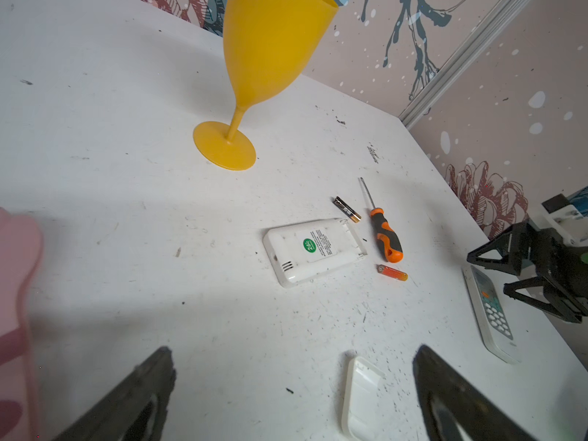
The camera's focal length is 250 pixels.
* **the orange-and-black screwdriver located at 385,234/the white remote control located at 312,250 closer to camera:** the white remote control
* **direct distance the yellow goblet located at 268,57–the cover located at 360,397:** 26.7 centimeters
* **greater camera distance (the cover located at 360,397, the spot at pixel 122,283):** the cover located at 360,397
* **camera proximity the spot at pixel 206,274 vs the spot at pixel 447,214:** the spot at pixel 206,274
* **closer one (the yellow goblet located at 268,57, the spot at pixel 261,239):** the yellow goblet located at 268,57
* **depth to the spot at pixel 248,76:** 20.9 centimeters
